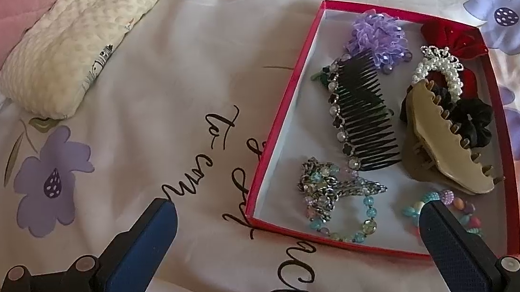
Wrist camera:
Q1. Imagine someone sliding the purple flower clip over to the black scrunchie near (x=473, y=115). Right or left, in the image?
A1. right

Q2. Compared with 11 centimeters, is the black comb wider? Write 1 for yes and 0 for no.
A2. 0

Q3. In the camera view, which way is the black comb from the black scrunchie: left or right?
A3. left

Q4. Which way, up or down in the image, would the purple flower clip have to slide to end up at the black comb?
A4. down

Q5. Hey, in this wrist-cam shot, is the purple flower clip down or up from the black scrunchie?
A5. up

